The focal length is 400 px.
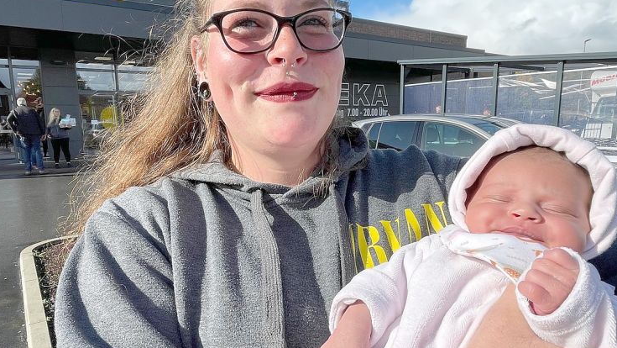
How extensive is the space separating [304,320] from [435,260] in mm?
424

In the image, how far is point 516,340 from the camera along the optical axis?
39.5 inches

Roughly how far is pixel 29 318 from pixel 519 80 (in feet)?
28.8

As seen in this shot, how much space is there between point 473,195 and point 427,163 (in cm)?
27

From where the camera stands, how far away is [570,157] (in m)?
1.31

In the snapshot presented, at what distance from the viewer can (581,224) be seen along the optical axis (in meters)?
1.22

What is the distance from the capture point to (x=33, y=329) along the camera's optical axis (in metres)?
2.87

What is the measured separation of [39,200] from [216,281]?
7845mm

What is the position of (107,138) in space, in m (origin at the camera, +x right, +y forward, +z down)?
(-1.14, 2.21, -0.20)

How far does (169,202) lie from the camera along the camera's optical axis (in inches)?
49.7

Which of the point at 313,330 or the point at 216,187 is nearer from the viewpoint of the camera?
the point at 313,330

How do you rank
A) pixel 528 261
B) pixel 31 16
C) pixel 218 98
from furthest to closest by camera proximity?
1. pixel 31 16
2. pixel 218 98
3. pixel 528 261

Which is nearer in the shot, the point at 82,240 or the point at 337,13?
the point at 82,240

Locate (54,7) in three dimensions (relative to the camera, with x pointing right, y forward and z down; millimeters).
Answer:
(-6451, 9791, -4239)

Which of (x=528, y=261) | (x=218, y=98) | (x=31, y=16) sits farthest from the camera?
(x=31, y=16)

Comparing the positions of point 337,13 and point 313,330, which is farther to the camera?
point 337,13

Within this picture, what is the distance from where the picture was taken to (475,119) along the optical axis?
552 cm

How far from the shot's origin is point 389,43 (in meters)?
15.9

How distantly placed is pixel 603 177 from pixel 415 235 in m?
0.59

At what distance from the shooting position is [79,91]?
41.0ft

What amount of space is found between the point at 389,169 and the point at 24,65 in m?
13.9

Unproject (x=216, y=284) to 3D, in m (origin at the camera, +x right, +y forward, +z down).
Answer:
(-0.26, 1.14, 0.31)

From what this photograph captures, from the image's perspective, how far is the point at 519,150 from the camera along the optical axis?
55.4 inches
